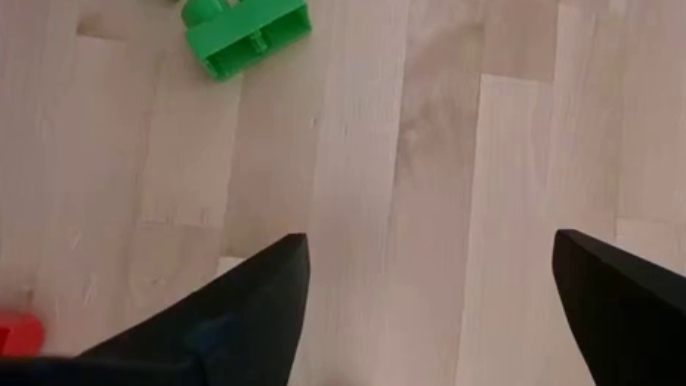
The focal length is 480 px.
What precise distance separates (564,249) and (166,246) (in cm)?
22.4

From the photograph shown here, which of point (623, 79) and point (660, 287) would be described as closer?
point (660, 287)

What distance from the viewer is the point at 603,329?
86 mm

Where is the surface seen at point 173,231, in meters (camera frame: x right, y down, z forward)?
(-0.093, 0.021, 0.273)

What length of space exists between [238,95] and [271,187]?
0.184 feet

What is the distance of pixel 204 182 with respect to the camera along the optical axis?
0.275 metres

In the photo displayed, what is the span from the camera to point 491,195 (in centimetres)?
28.1

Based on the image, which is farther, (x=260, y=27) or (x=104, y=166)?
(x=104, y=166)

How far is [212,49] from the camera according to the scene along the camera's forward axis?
0.245m

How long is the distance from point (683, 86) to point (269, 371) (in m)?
0.327

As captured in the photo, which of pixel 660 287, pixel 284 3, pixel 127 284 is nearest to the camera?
pixel 660 287

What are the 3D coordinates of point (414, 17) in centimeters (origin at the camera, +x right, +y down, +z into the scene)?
(4.4, -10.7, 28.6)

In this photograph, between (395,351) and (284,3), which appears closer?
(284,3)

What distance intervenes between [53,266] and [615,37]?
0.358 metres

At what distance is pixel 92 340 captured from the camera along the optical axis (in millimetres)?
268

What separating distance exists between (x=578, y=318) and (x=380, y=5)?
0.779ft

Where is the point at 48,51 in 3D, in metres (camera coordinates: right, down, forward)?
(-0.164, -0.080, 0.276)

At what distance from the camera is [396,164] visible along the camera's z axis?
0.280m

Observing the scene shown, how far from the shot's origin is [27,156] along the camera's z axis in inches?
10.74

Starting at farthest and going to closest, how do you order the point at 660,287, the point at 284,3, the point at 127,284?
1. the point at 127,284
2. the point at 284,3
3. the point at 660,287

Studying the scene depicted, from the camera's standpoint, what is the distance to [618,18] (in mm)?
291

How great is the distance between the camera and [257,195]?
0.276 m

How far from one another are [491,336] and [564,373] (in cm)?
4.9
